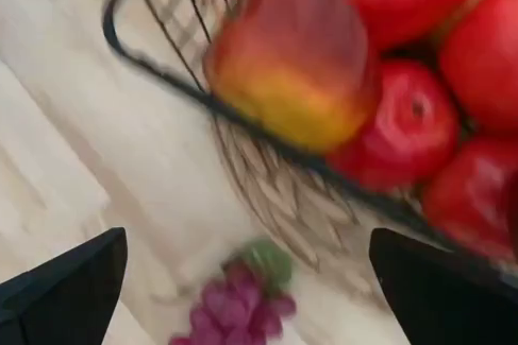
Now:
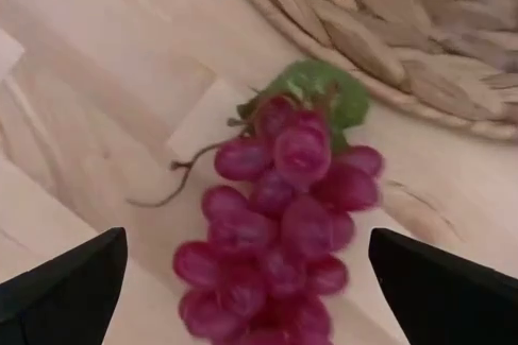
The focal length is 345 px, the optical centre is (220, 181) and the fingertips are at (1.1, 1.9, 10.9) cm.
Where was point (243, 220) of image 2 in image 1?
[208, 331]
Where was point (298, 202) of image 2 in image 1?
[237, 329]
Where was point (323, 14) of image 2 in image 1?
[277, 220]
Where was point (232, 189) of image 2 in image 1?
[207, 311]
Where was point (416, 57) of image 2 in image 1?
[324, 256]
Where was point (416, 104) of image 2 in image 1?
[323, 278]
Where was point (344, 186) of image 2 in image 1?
[263, 322]
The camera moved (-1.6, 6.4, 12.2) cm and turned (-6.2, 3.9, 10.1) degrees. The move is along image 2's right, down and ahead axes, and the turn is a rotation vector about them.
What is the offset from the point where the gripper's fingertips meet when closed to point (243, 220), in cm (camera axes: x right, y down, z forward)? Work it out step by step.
Same point in image 1: (208, 331)
Lens distortion: small
Corrected for the turn = (208, 331) rotated by (6.2, -3.9, -10.1) degrees = (208, 291)
Disparity in y = 291 - 220 = 71 px
Pixels from centre = 291 - 181 = 110 px
Depth = (focal length × move down - pixels from centre × move ahead) / disparity = (345 × 6.4 - 110 × 12.2) / 71 = (2208 - 1342) / 71 = 866 / 71 = 12.2 cm
Right of the camera = (x - centre x) × depth / focal length = (243 - 220) × 12.2 / 345 = 0.8 cm
Down from the camera = (y - centre y) × depth / focal length = (220 - 181) × 12.2 / 345 = 1.4 cm
Offset = (right, down, depth) - fingertips = (0.8, 1.4, 12.2) - (1.1, 1.9, 10.9) = (-0.3, -0.5, 1.3) cm
If I closed now, would that point be between the fingertips? maybe
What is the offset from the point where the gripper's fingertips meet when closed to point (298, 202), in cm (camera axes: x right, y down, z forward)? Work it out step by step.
Same point in image 1: (237, 329)
Lens distortion: small
Corrected for the turn = (237, 329) rotated by (6.2, -3.9, -10.1) degrees = (235, 283)
Disparity in y = 283 - 202 = 81 px
Pixels from centre = 283 - 181 = 102 px
Depth = (focal length × move down - pixels from centre × move ahead) / disparity = (345 × 6.4 - 102 × 12.2) / 81 = (2208 - 1244.4) / 81 = 963.6 / 81 = 11.9 cm
Right of the camera = (x - centre x) × depth / focal length = (298 - 220) × 11.9 / 345 = 2.7 cm
Down from the camera = (y - centre y) × depth / focal length = (202 - 181) × 11.9 / 345 = 0.7 cm
Offset = (right, down, depth) - fingertips = (2.7, 0.7, 11.9) - (1.1, 1.9, 10.9) = (1.6, -1.2, 1.0) cm
If I closed now, would that point be between the fingertips? maybe
